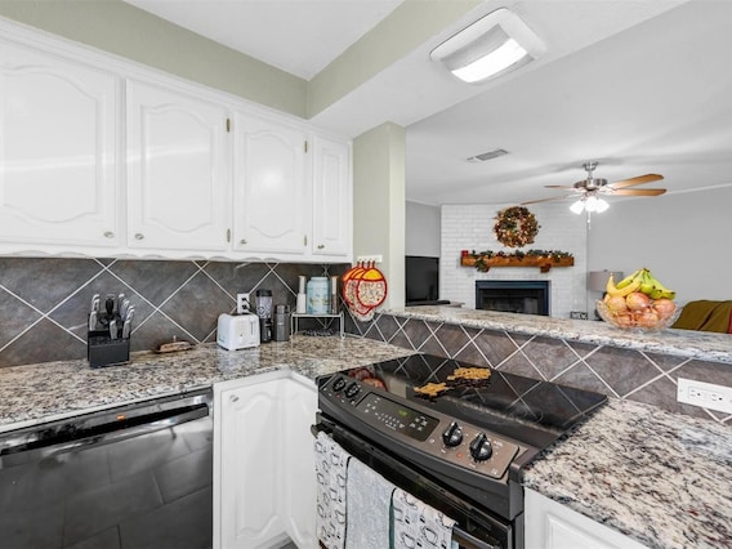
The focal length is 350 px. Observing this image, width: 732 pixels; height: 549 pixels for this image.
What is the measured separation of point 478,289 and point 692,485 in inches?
191

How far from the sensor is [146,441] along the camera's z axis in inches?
47.3

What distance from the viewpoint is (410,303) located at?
186 inches

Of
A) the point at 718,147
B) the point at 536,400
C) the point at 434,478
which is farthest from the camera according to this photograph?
the point at 718,147

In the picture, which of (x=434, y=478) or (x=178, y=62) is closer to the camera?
(x=434, y=478)

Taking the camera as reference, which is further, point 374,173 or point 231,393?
point 374,173

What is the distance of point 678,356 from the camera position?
1057mm

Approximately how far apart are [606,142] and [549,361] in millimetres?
2523

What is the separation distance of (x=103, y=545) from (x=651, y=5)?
2.46m

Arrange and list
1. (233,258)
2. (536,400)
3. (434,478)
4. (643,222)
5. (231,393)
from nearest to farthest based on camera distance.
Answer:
1. (434,478)
2. (536,400)
3. (231,393)
4. (233,258)
5. (643,222)

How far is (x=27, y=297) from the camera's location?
1.48m

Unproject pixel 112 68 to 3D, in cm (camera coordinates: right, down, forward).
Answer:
(-104, -84, 143)

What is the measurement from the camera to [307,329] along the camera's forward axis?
94.3 inches

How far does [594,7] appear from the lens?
113 cm

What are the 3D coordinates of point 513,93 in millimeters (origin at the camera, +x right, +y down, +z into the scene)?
(904, -1111, 2162)

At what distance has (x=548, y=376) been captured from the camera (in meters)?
1.34

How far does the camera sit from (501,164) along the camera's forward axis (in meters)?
3.55

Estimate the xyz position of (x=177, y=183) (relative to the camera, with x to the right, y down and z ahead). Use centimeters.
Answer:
(-85, -41, 158)

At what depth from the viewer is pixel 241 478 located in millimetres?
1424

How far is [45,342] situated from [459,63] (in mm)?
2076

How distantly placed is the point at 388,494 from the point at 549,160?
3449 mm

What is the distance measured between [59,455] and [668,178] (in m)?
5.62

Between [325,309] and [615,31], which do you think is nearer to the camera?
[615,31]
